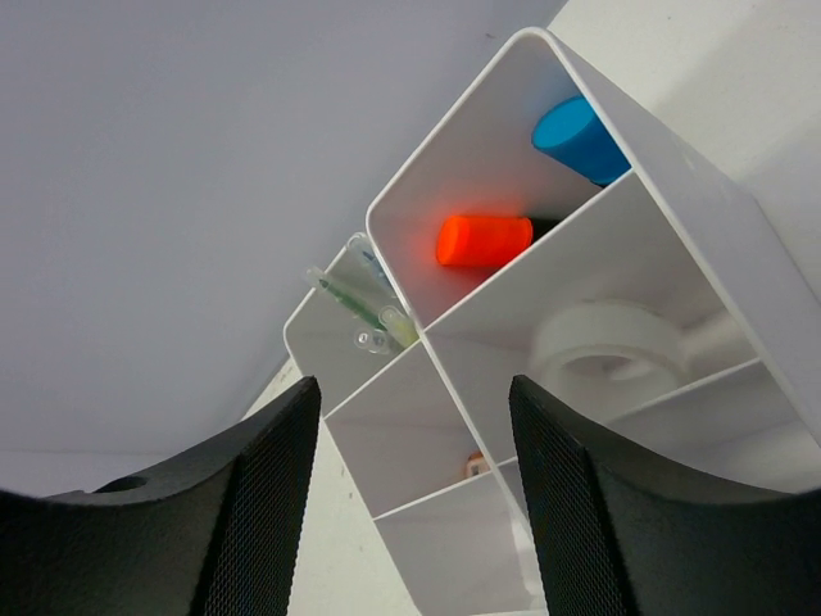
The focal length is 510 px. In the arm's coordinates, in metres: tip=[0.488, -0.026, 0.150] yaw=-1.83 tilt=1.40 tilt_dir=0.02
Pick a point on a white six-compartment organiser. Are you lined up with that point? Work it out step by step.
White six-compartment organiser: at (449, 531)
Where the gripper would land if lowered straight down: (675, 418)
Offset right in the picture ≈ -0.100 m
Offset up in the picture ≈ -0.047 m
Picture right, in the arm's axes = (cos(yaw), sin(yaw)) = (cos(-1.83), sin(-1.83)) = (-0.256, -0.967)
Picture up, in the arm's axes = (-sin(yaw), cos(yaw)) = (0.967, -0.256)
Move = offset right * picture right + offset up * picture up = -0.100 * (-0.256, -0.967) + (-0.047) * (0.967, -0.256) = (-0.020, 0.109) m
Target = tip + move = (0.488, -0.026) + (-0.020, 0.109) = (0.468, 0.083) m
Length of the move = sqrt((-0.020)^2 + 0.109^2) = 0.111 m
Lined up (within 0.02 m)? 0.111 >= 0.02, so no
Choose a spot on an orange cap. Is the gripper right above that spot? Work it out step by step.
Orange cap: at (471, 240)
Where the gripper would land if lowered straight down: (675, 418)
Offset right in the picture ≈ -0.011 m
Offset up in the picture ≈ 0.061 m
Picture right, in the arm's axes = (cos(yaw), sin(yaw)) = (cos(-1.83), sin(-1.83)) = (-0.256, -0.967)
Picture up, in the arm's axes = (-sin(yaw), cos(yaw)) = (0.967, -0.256)
Move = offset right * picture right + offset up * picture up = -0.011 * (-0.256, -0.967) + 0.061 * (0.967, -0.256) = (0.062, -0.005) m
Target = tip + move = (0.488, -0.026) + (0.062, -0.005) = (0.550, -0.031) m
Length of the move = sqrt(0.062^2 + (-0.005)^2) = 0.062 m
Lined up (within 0.02 m)? 0.062 >= 0.02, so no
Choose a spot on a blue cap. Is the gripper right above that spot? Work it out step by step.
Blue cap: at (571, 134)
Where the gripper would land if lowered straight down: (675, 418)
Offset right in the picture ≈ 0.044 m (measured parallel to the ground, though from here the point appears left of the landing spot)
Offset up in the picture ≈ 0.073 m
Picture right, in the arm's axes = (cos(yaw), sin(yaw)) = (cos(-1.83), sin(-1.83)) = (-0.256, -0.967)
Picture up, in the arm's axes = (-sin(yaw), cos(yaw)) = (0.967, -0.256)
Move = offset right * picture right + offset up * picture up = 0.044 * (-0.256, -0.967) + 0.073 * (0.967, -0.256) = (0.059, -0.061) m
Target = tip + move = (0.488, -0.026) + (0.059, -0.061) = (0.547, -0.087) m
Length of the move = sqrt(0.059^2 + (-0.061)^2) = 0.085 m
Lined up (within 0.02 m)? 0.085 >= 0.02, so no
